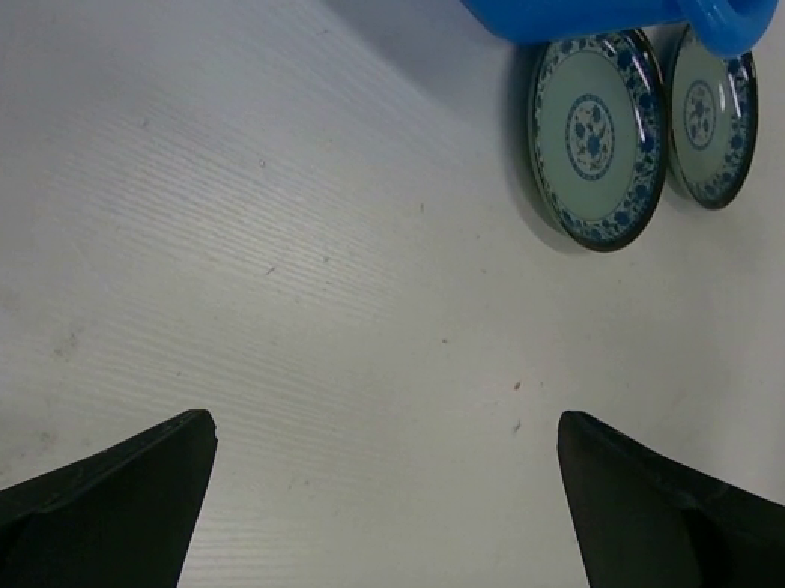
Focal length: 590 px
### Is the fingertip distance to the plate at x=597, y=98 shorter than 200 millimetres? Return a boolean.
False

### how far left-right is the plastic bin at x=731, y=15 relative to the hand
Use mm. Spell it out.
One hundred thirty-one millimetres to the right

### Looking at this photo, what's the depth of the plastic bin at x=731, y=15? Use mm. Spell it out.
Two hundred thirty millimetres

